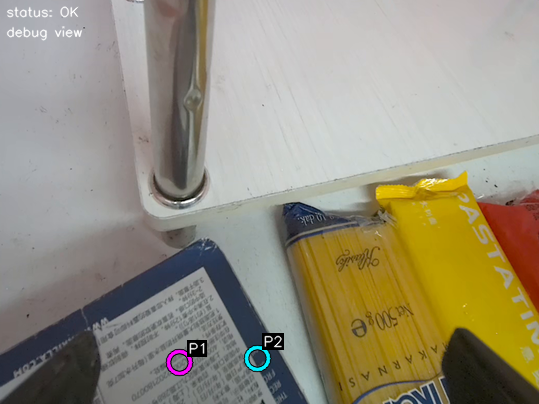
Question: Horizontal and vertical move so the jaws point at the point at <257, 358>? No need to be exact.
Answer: 0 inches to the left, 2 inches down

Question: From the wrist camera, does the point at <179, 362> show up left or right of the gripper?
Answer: left

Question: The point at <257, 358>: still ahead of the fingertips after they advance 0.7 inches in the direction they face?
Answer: yep

